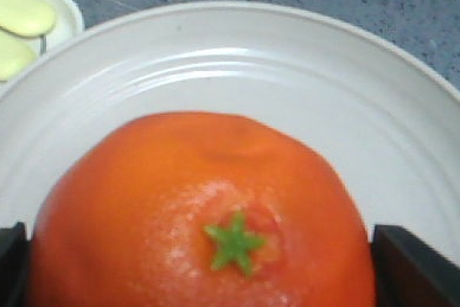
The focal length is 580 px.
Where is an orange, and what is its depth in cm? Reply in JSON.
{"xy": [202, 289], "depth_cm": 8.6}
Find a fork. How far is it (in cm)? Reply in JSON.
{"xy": [14, 11], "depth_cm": 25.8}
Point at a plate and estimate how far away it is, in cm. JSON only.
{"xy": [423, 165], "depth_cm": 21.7}
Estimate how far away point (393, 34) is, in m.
0.269
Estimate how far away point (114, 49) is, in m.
0.230
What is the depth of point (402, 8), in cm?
27.9
